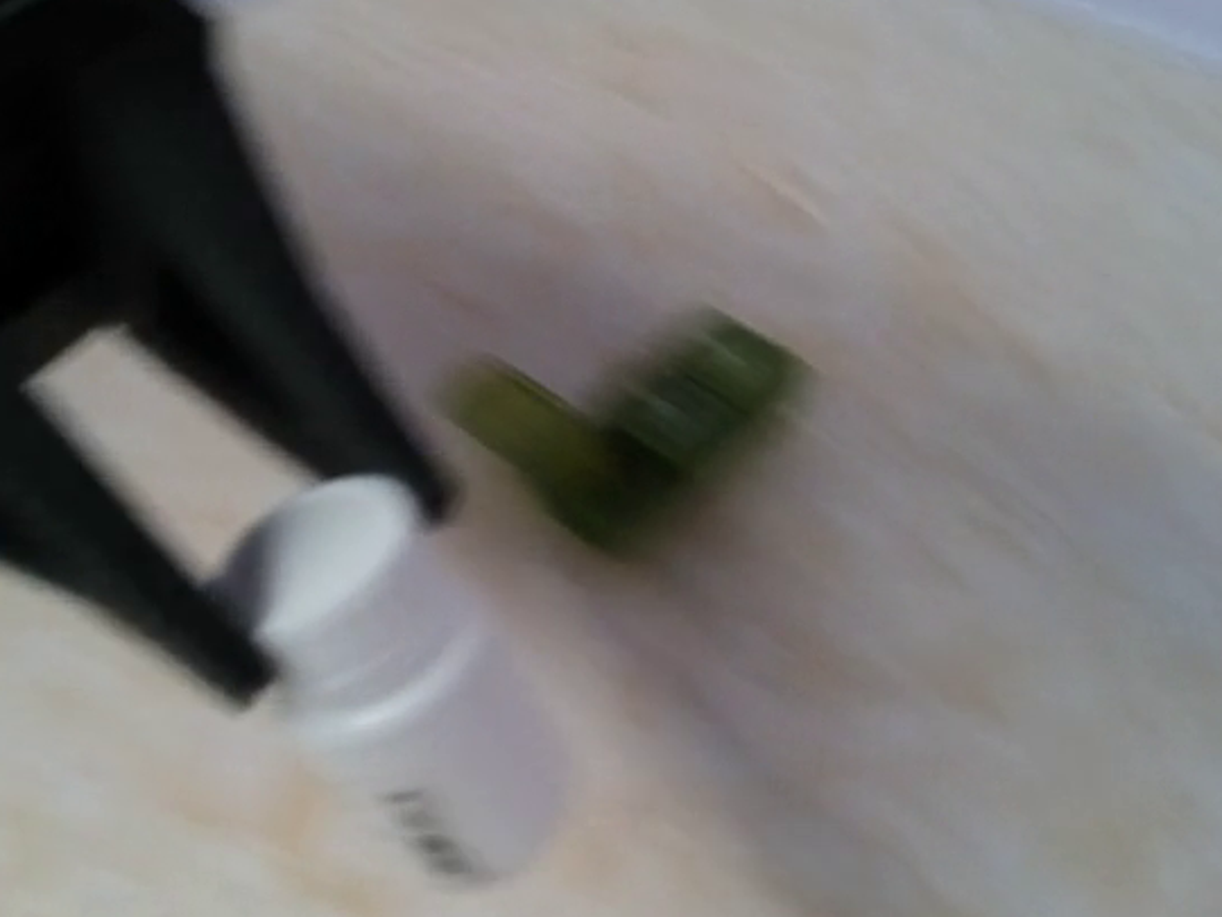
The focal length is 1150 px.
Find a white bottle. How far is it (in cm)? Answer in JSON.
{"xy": [401, 693], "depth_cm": 14.6}
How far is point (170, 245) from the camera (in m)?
0.154
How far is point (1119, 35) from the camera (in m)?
0.507
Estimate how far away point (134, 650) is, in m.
0.351
